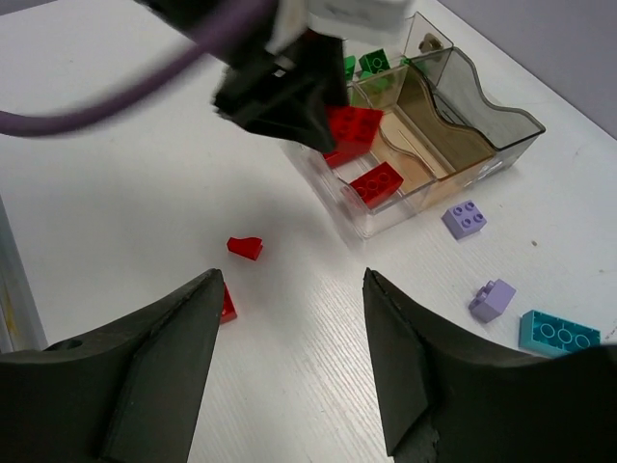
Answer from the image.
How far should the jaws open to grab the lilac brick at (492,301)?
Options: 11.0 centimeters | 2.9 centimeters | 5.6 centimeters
2.9 centimeters
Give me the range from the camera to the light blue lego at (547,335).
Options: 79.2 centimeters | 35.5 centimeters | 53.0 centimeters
35.5 centimeters
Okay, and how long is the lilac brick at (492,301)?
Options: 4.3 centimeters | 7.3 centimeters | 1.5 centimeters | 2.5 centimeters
4.3 centimeters
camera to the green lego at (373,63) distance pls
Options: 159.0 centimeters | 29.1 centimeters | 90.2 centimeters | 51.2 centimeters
51.2 centimeters
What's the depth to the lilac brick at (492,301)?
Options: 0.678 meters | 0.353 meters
0.353 meters
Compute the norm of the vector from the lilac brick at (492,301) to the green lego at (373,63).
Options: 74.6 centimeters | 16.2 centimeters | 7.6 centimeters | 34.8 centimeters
34.8 centimeters
